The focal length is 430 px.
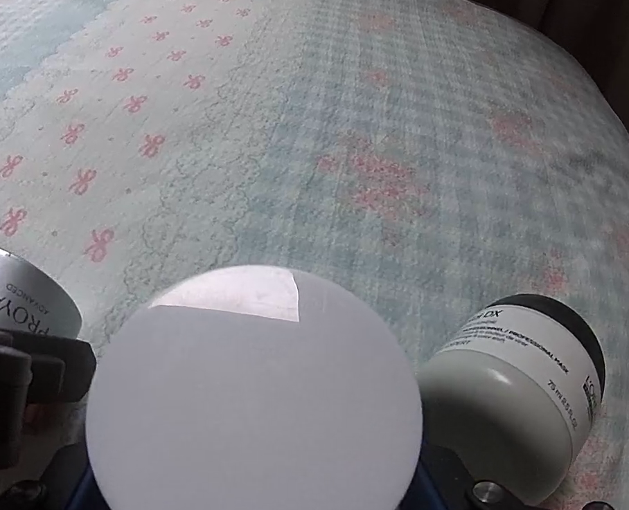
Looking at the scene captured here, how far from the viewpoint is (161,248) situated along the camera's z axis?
0.16m

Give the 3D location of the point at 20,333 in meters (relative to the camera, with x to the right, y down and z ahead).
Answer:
(-0.078, 0.020, 0.092)

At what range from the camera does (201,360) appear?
0.08m

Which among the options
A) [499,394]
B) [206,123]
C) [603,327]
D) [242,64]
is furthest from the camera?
[242,64]

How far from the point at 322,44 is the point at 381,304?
20.4cm

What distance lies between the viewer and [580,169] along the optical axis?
0.24 m

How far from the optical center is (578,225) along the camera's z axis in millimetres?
202

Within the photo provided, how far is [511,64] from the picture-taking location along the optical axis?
317mm

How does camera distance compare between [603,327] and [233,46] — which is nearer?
[603,327]

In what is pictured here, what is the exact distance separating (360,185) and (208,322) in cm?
12.4

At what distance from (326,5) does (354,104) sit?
16.4 centimetres

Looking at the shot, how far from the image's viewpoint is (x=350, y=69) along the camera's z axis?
0.26 m

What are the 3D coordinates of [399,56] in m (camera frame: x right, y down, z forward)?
(0.065, -0.144, 0.280)

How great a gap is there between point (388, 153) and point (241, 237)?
9.0cm

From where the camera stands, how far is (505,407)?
9.0cm

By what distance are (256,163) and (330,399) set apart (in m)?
0.14

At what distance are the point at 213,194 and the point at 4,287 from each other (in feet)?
0.32

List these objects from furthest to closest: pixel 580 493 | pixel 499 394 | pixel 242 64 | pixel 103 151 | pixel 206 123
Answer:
pixel 242 64 → pixel 206 123 → pixel 103 151 → pixel 580 493 → pixel 499 394

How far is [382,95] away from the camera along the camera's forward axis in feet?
0.79

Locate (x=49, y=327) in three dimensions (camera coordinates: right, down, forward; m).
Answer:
(-0.075, 0.020, 0.103)

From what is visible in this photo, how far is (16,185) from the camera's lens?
0.17m

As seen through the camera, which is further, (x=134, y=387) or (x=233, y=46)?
(x=233, y=46)

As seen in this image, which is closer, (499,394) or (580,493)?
(499,394)
